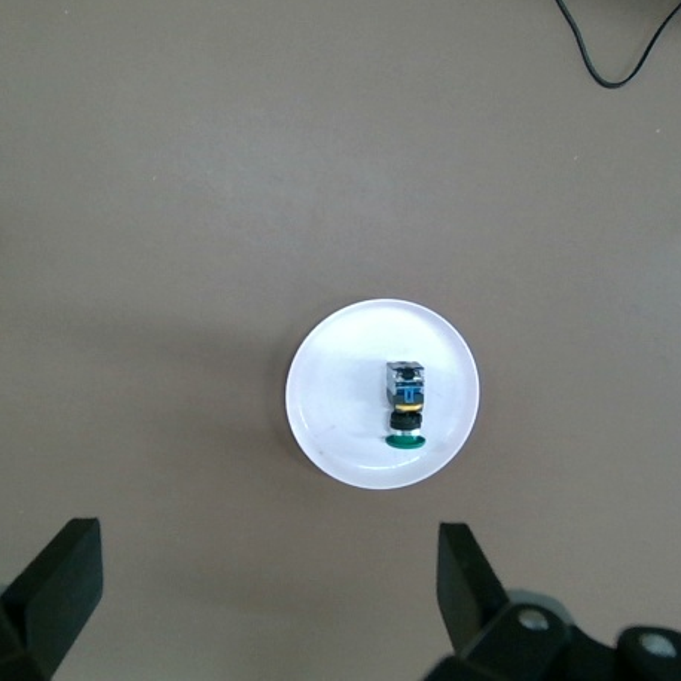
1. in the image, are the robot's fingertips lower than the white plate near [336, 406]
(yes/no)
yes
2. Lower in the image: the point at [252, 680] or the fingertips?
the point at [252, 680]
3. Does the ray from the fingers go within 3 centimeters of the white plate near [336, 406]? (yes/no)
no
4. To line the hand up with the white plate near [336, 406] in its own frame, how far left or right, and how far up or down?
right 0.037 meters, then down 0.062 meters
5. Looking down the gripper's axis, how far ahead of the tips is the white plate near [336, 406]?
0.386 meters
